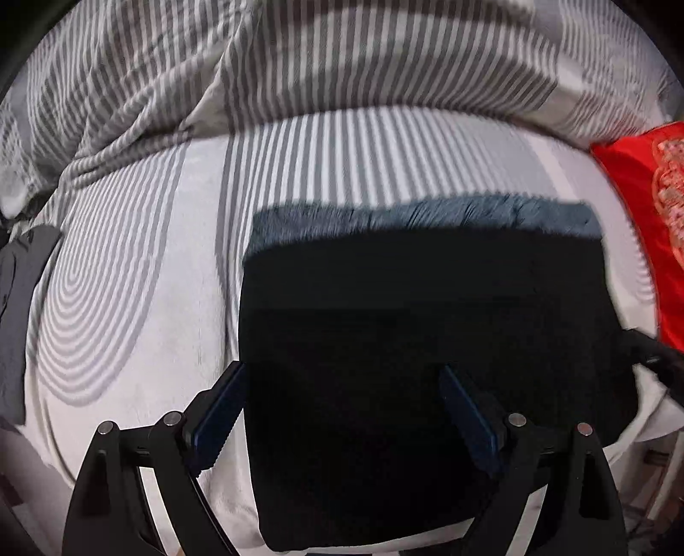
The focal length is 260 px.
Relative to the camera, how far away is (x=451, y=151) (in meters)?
0.243

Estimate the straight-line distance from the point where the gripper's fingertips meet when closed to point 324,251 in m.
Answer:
0.054

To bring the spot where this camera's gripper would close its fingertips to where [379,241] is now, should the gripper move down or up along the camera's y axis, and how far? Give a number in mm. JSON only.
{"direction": "up", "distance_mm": 59}

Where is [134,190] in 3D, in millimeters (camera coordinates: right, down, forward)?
(-258, -123, 236)

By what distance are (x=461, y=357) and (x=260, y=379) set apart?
0.094 metres

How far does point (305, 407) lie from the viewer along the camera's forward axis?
10.7 centimetres

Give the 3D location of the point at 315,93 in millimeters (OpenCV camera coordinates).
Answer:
(-30, -228, 244)

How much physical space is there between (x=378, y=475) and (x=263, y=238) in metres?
0.132

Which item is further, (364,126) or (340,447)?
(364,126)

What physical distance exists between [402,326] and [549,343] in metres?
0.088

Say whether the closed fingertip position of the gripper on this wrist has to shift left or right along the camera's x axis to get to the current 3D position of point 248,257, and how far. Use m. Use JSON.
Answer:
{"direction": "left", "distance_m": 0.051}

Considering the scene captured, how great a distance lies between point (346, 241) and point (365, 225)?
0.045 feet

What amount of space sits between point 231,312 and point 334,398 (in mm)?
147

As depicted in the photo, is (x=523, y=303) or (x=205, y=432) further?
(x=523, y=303)

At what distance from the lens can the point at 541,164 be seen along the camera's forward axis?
25.5 centimetres

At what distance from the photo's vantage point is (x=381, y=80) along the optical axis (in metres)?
0.225

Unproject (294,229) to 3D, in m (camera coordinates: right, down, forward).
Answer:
(-0.025, -0.032, 0.137)

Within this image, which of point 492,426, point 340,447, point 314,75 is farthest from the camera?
point 314,75

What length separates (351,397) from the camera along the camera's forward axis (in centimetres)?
10.7

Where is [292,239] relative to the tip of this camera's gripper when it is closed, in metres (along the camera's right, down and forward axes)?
(-0.025, -0.061, 0.004)

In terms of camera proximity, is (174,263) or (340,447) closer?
(340,447)

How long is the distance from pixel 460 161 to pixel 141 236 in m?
0.351

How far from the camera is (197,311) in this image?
0.207 m

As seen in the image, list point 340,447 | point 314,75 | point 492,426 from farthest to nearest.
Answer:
point 314,75
point 340,447
point 492,426

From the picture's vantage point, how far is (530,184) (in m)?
0.239

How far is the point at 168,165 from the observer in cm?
24.9

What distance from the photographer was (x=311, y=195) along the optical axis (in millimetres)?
232
